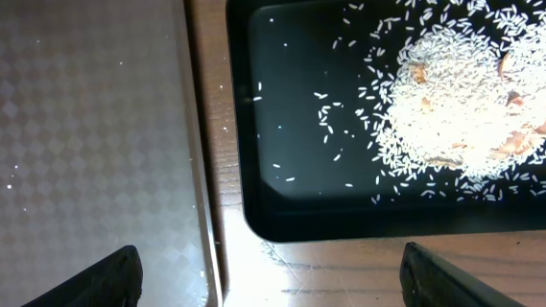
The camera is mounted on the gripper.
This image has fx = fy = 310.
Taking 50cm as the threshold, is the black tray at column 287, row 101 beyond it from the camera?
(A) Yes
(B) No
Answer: (B)
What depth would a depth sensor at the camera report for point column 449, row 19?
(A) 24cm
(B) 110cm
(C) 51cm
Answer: (A)
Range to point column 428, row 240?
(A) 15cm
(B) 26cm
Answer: (B)
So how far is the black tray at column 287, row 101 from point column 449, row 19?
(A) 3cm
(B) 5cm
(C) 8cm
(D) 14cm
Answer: (D)
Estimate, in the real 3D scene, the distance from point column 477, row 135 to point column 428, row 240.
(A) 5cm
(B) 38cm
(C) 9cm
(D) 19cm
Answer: (C)
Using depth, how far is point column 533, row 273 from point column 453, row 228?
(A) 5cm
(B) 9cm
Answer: (B)
